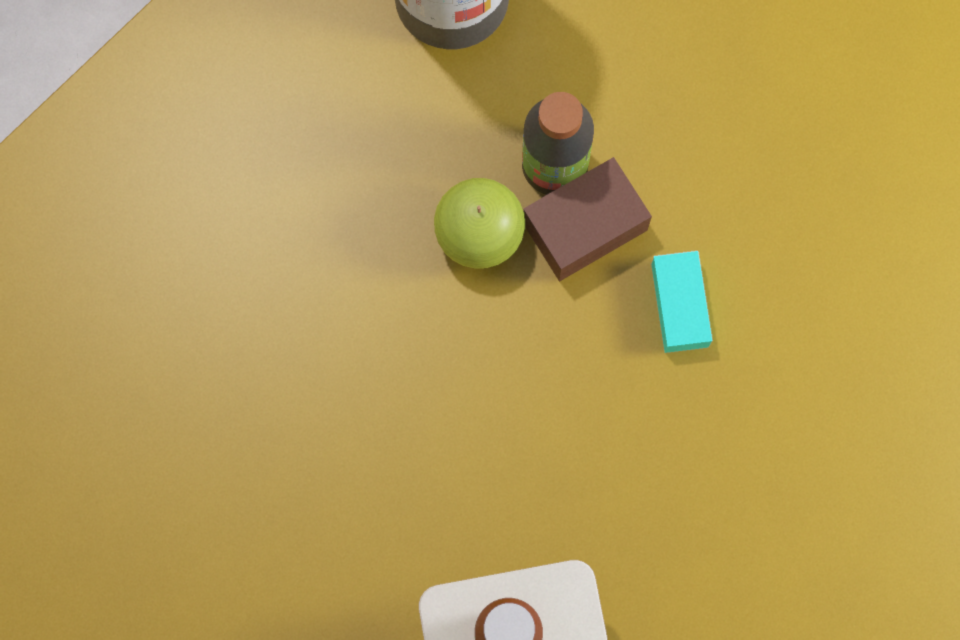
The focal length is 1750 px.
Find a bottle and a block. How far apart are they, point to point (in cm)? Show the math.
Bottle: pixel (556, 142), depth ~ 122.0 cm
Block: pixel (681, 302), depth ~ 126.9 cm
Gap across the image ~ 14.4 cm
Depth gap = 126.9 - 122.0 = 4.9 cm
Total distance = sqrt(gap across the image**2 + depth gap**2) = sqrt(14.4**2 + 4.9**2) = 15.2 cm
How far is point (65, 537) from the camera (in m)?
1.25
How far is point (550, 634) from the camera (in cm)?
116.4
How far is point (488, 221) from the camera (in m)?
1.25
